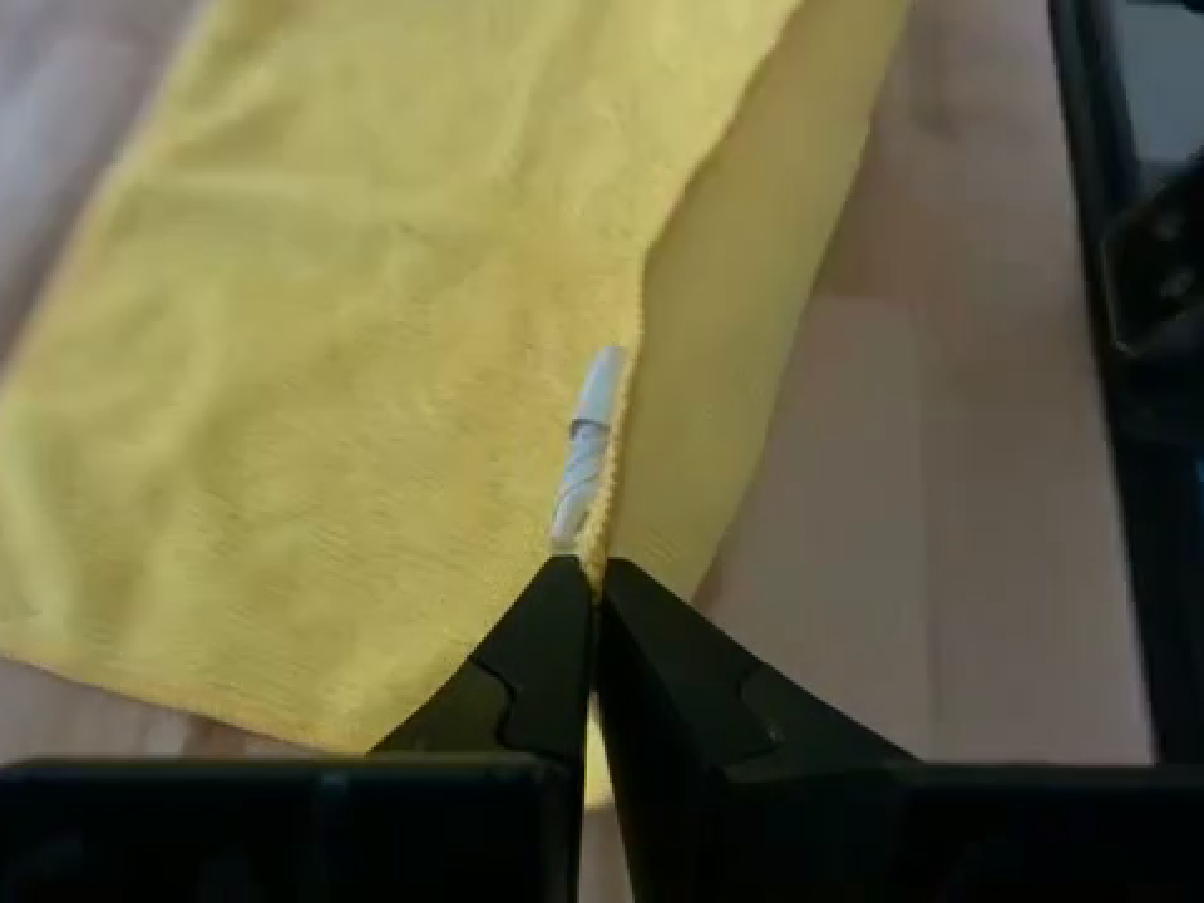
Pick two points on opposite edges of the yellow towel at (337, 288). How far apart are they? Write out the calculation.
Actual span ~ 22.1 cm
Edge pixels: (92, 205), (761, 433)
Apparent span = sqrt((761 - 92)**2 + (433 - 205)**2) = 707 px
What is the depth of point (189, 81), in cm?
28.1
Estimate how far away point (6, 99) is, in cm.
28.0
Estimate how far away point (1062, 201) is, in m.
0.257
